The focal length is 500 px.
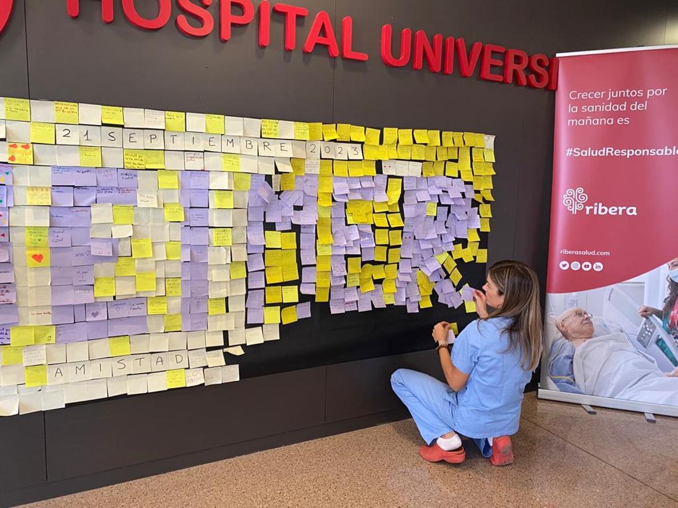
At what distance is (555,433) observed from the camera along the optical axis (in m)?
2.84

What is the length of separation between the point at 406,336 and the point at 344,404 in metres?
0.53

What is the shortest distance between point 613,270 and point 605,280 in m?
0.08

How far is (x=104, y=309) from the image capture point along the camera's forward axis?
7.16ft

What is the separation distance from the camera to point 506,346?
2.33 m

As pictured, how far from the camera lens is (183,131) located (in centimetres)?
222

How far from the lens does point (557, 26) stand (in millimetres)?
3131

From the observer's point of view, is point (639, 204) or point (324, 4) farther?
point (639, 204)

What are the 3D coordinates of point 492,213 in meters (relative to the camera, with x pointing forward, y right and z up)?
(3.10, 0.95, 0.25)

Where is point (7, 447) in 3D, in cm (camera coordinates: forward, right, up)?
(208, -138, -81)

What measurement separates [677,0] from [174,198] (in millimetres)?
3487

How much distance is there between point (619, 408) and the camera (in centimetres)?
315

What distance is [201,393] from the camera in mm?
2412

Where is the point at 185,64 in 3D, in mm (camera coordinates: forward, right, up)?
(2193, -672, 828)

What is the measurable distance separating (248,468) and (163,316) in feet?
2.76

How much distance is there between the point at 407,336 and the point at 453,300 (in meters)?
0.38

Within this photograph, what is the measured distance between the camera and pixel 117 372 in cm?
223

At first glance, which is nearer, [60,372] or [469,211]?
[60,372]

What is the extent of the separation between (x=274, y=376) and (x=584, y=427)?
6.05 feet

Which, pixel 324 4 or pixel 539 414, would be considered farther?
pixel 539 414

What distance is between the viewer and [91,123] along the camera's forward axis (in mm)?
2049
